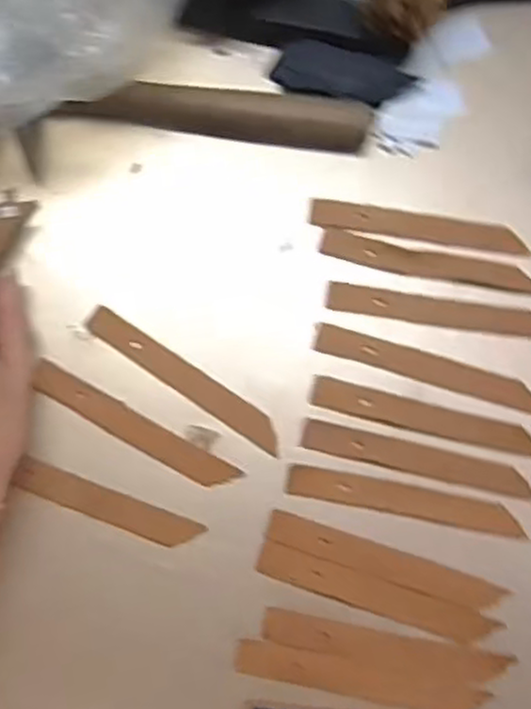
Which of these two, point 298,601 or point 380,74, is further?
point 380,74

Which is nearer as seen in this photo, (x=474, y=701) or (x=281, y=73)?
(x=474, y=701)

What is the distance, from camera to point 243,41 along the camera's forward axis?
451mm

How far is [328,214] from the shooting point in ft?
1.42

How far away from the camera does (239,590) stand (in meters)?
0.39

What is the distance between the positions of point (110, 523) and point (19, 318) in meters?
0.12

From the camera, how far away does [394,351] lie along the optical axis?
16.54 inches

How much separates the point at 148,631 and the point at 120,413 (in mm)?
113

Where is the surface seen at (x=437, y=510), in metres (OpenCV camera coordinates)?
(0.091, 0.082, 0.404)

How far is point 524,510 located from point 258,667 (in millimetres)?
160

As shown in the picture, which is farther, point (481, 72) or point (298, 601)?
point (481, 72)

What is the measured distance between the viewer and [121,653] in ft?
1.26

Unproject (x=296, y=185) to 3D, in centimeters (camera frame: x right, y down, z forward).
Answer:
(1.8, -9.8, 43.4)

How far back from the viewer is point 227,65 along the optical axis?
0.45 meters

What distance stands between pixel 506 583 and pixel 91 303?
10.47 inches

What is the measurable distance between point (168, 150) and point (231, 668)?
0.934ft

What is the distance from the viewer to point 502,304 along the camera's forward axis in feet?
1.40

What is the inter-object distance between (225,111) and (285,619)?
284 mm

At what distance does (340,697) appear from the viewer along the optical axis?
0.39 m

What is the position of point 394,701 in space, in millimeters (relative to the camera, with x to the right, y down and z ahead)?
(64, 174, 387)

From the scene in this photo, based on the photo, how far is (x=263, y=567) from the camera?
0.40 metres
